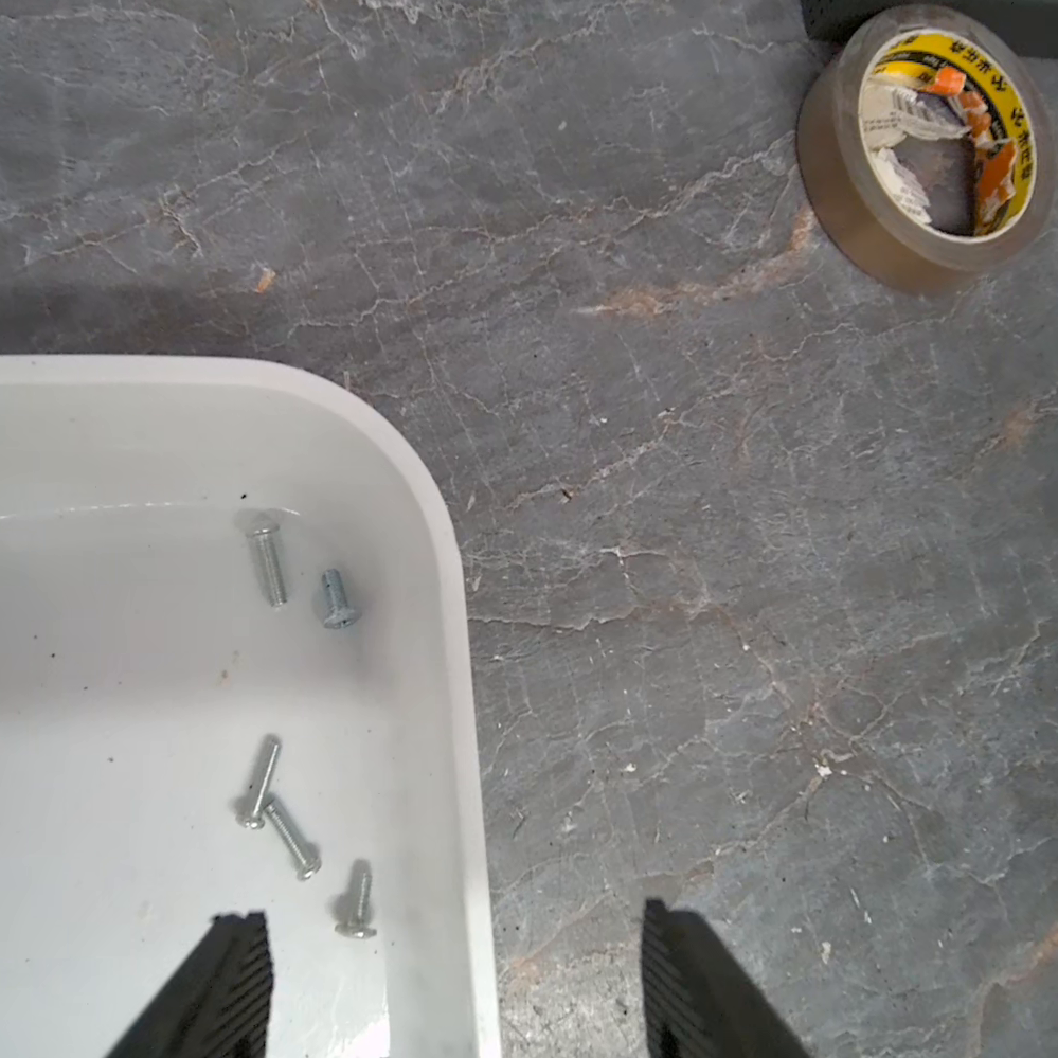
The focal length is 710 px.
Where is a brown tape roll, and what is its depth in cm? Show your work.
Position in the image: (918, 40)
Opposite edges: (859, 29), (990, 271)
Apparent size = sqrt((990 - 859)**2 + (271 - 29)**2) = 275 px
True size ~ 9.6 cm
Distance = focal length * true size / apparent size = 710 * 9.6 / 275 = 24.8 cm
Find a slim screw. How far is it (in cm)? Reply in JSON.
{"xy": [354, 928], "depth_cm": 19.9}
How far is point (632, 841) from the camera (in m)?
0.225
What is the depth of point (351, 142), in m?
0.236
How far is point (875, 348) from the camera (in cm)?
26.8
